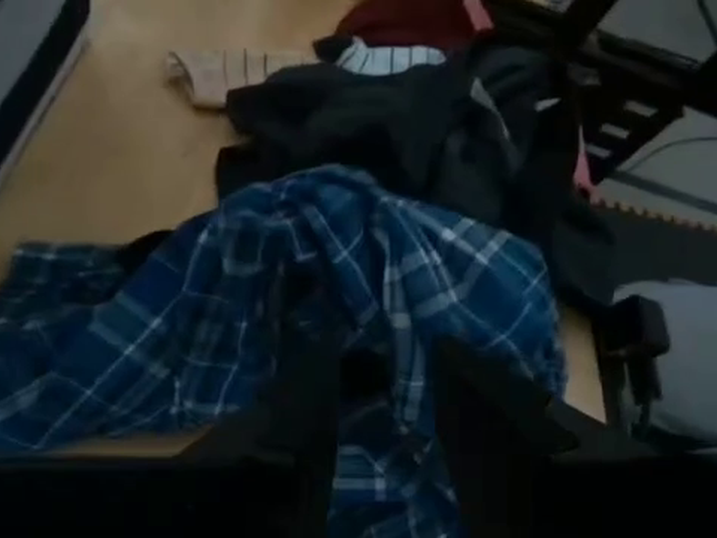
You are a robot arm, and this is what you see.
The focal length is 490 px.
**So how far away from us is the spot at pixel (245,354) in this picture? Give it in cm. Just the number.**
22.2

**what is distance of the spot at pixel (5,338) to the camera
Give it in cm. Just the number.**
22.9

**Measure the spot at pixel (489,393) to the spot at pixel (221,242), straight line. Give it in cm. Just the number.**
14.0

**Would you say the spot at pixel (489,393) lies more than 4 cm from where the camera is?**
yes

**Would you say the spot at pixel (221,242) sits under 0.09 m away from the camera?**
no

